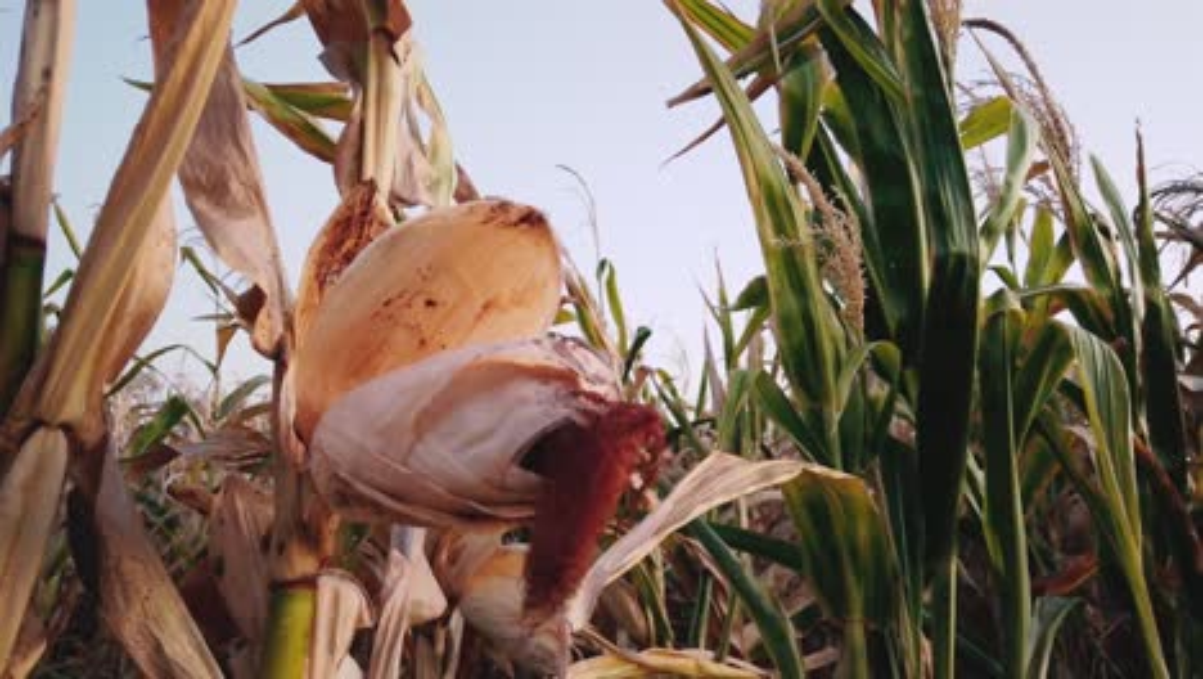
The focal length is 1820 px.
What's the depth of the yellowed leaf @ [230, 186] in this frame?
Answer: Roughly 1.16 metres
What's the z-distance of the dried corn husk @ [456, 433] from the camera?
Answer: Roughly 0.98 metres
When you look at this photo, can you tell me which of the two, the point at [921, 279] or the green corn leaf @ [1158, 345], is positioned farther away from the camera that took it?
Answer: The green corn leaf @ [1158, 345]
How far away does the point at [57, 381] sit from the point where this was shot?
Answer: Roughly 1.03 metres
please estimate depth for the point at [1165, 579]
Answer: Roughly 1.80 metres
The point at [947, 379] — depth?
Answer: Roughly 1.54 metres
